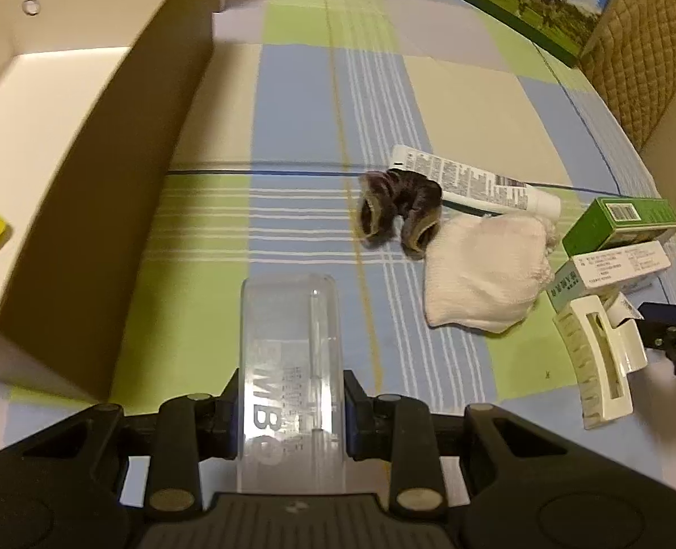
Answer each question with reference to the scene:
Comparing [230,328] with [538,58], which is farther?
[538,58]

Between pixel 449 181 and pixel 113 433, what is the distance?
0.940 feet

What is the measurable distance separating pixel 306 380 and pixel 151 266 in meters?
0.172

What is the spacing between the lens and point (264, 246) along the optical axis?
10.38 inches

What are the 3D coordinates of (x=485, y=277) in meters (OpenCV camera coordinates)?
(0.087, 0.001, 0.239)

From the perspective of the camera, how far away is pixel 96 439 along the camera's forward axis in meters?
0.071

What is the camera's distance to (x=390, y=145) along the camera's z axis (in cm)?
32.8

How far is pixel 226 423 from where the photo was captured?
99mm

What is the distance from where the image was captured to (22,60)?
31.8 centimetres

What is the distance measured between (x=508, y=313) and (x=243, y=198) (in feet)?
0.607

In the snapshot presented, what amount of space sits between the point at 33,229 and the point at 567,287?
0.300m

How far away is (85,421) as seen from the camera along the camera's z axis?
78 millimetres

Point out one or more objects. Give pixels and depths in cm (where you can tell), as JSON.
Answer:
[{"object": "brown box", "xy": [126, 155], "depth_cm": 18.9}, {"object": "clear case", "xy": [289, 371]}]

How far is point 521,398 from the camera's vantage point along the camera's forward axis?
0.785 ft

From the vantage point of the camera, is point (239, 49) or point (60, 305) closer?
point (60, 305)

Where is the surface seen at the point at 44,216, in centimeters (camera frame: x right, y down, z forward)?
(-9.9, -2.0, 11.8)

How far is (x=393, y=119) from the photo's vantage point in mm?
345

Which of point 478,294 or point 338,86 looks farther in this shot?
point 338,86
